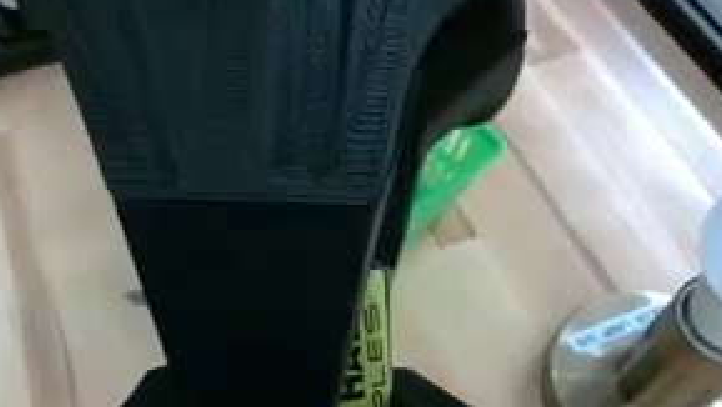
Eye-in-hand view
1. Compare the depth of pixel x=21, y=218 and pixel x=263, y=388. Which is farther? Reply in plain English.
Farther: pixel x=21, y=218
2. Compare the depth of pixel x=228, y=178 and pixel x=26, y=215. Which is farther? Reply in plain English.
Farther: pixel x=26, y=215
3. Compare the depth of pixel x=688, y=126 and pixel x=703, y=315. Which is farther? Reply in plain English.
Farther: pixel x=688, y=126
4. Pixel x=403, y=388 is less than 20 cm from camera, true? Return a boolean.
True
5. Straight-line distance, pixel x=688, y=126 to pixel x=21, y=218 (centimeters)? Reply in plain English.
approx 38.2 cm
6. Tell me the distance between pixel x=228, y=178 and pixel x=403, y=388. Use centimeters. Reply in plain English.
3.4 cm or so.
